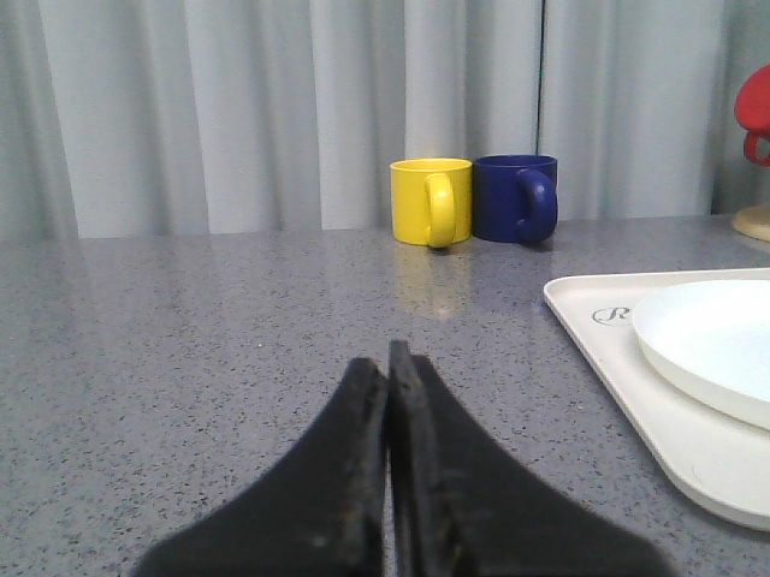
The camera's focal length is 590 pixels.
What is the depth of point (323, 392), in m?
0.340
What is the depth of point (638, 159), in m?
0.689
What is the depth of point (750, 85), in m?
0.558
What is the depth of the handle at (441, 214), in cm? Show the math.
True size ≈ 7.4 cm
Edges: (440, 173), (442, 246)
Size in pixels = √((442 - 440)² + (246 - 173)²) = 73 px
Depth = focal length · true size / size in pixels = 590 · 7.4 / 73 = 59.8 cm
